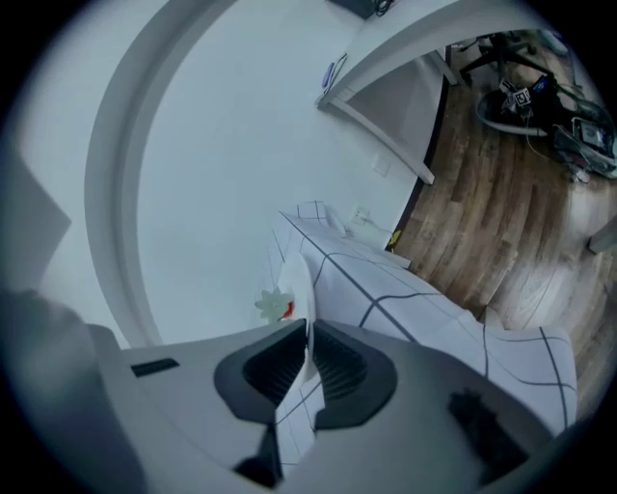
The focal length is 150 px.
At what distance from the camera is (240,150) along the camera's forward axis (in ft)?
1.377

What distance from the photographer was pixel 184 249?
1.618ft

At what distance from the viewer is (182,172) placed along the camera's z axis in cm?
38.5

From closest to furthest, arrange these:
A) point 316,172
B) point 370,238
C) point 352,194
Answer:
1. point 316,172
2. point 352,194
3. point 370,238

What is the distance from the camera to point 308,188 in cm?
54.2

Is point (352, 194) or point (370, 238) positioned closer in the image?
point (352, 194)

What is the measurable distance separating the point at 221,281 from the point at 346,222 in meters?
0.636

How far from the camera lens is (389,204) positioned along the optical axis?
2.235 feet

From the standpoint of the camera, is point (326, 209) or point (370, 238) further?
point (370, 238)

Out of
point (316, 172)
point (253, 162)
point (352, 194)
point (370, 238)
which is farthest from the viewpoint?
point (370, 238)

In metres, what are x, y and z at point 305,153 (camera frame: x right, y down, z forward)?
(-0.013, -0.338, 0.482)

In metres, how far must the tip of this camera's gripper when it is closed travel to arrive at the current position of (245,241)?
0.518

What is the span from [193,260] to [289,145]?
0.599 m

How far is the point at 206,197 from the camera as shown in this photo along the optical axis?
0.448 metres

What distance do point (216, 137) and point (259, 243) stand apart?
0.426 meters

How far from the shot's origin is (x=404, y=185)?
0.664 m

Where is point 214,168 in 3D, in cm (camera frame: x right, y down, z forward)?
(-32.6, -26.8, 41.7)

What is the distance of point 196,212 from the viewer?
45.6cm

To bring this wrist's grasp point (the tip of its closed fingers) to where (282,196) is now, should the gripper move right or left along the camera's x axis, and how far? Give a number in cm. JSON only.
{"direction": "left", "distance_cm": 9.0}

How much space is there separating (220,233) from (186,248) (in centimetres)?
16.8

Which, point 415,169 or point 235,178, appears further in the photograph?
point 415,169

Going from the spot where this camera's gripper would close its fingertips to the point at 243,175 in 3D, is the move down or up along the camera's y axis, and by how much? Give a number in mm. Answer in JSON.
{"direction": "up", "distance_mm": 301}

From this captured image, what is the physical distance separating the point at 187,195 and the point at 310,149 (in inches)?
19.09

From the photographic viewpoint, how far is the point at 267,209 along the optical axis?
532 mm

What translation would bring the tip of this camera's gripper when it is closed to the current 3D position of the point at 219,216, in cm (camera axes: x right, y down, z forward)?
(-32.8, -16.2, 38.3)

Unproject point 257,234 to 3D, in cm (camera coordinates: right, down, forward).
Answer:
(-20.3, -4.3, 56.0)

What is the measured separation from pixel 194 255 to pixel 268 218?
0.355 m
